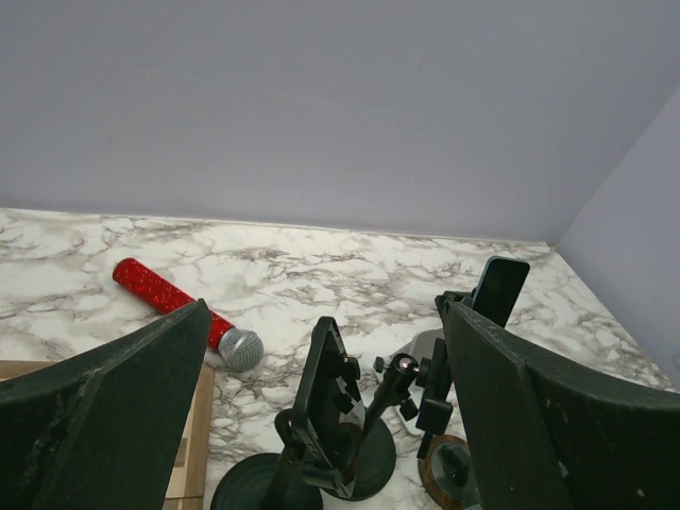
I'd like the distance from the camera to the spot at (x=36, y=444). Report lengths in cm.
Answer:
6.5 centimetres.
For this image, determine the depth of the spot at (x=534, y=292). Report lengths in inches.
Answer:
33.2 inches.
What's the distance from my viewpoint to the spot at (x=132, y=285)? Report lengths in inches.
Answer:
21.7 inches.
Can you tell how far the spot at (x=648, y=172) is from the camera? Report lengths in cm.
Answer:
83.7 centimetres.
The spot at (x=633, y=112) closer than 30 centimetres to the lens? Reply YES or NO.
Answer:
NO.
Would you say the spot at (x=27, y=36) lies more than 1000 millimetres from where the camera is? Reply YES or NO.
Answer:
NO.
